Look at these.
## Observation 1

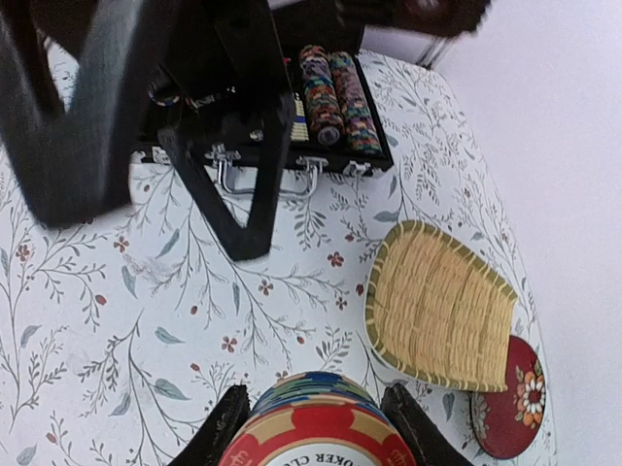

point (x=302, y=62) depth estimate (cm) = 40
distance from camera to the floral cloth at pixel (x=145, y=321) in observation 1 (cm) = 25
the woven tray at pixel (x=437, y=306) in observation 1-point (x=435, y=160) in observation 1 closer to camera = woven tray at pixel (x=437, y=306) in observation 1
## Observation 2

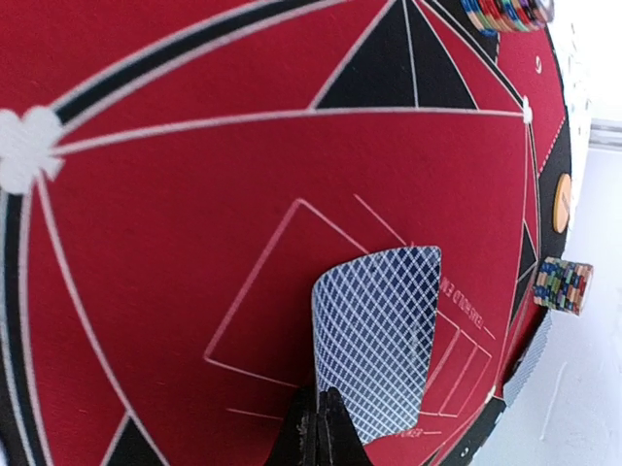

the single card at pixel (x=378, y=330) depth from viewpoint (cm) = 10
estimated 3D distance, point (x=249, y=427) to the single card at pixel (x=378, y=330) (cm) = 5
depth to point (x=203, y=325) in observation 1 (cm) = 26
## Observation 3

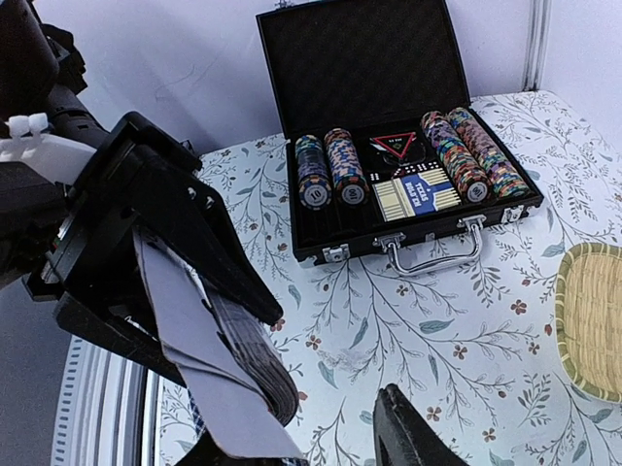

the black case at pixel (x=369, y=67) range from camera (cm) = 45
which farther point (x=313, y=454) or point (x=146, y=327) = point (x=313, y=454)
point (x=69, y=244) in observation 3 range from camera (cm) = 11
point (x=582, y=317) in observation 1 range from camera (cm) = 34
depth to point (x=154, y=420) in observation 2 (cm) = 7
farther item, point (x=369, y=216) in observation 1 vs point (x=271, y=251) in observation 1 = point (x=369, y=216) in observation 1
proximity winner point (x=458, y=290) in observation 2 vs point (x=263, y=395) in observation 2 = point (x=263, y=395) in observation 2
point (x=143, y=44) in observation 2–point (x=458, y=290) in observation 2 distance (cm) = 14
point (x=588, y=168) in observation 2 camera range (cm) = 33
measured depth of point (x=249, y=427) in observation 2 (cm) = 8
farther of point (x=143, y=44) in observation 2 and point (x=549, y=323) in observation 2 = point (x=549, y=323) in observation 2
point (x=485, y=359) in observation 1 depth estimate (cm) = 32
